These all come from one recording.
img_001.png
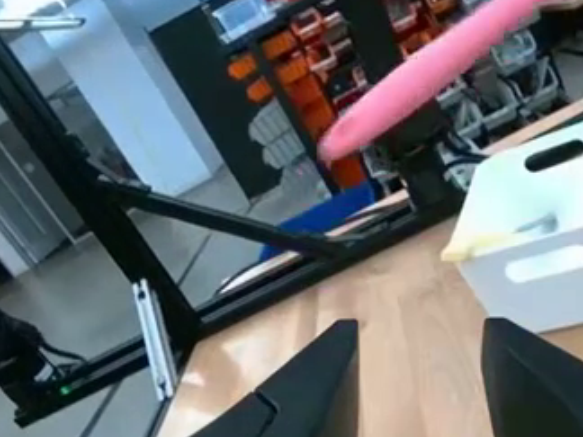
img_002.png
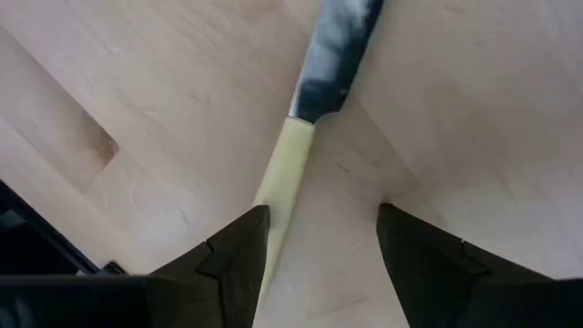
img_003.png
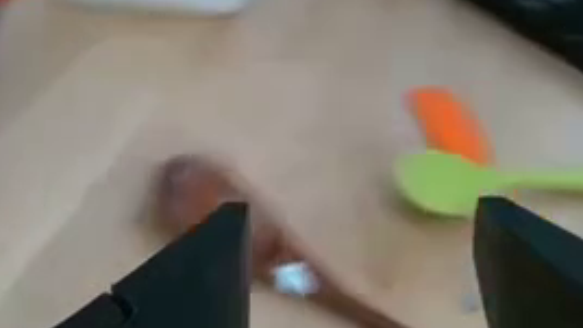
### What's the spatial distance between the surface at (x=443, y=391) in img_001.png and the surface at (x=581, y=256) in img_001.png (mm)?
140 millimetres.

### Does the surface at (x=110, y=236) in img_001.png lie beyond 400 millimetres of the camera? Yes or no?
Yes.

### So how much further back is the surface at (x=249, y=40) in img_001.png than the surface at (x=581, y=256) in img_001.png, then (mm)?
2168 millimetres.

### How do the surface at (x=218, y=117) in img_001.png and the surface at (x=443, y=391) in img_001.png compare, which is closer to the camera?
The surface at (x=443, y=391) in img_001.png.

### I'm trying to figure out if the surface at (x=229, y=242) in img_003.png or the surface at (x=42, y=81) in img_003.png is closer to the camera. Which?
The surface at (x=229, y=242) in img_003.png.

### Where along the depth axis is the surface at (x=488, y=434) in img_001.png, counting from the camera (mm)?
356 millimetres.

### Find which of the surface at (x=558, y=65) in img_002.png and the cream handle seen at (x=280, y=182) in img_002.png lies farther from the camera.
The cream handle seen at (x=280, y=182) in img_002.png.

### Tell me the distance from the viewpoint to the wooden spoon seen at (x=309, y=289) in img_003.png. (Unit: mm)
312 millimetres.

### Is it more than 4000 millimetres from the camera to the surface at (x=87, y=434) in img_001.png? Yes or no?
No.

